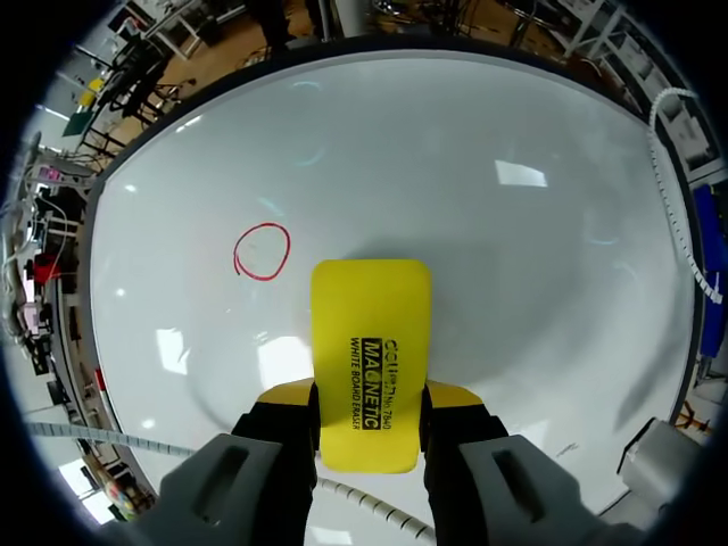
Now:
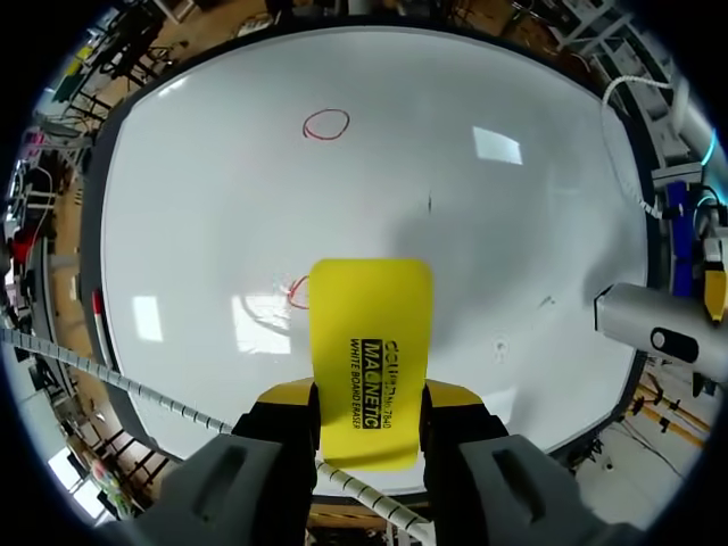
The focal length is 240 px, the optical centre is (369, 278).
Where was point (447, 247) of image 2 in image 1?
hidden
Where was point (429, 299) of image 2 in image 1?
moved
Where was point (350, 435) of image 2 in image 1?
moved
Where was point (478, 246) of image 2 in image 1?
hidden
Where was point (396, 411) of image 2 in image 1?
moved
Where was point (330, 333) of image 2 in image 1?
moved
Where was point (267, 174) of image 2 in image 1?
[204, 326]
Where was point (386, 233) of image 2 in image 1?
hidden
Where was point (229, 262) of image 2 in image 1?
[192, 410]
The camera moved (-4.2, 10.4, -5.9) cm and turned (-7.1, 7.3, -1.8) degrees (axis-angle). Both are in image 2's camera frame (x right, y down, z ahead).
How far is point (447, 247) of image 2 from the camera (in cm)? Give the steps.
Same point in image 1: hidden, so can't triangulate
Estimated depth ≈ 18.9 cm
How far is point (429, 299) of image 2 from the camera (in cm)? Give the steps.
Same point in image 1: it moved, so can't triangulate
Estimated depth ≈ 8.6 cm
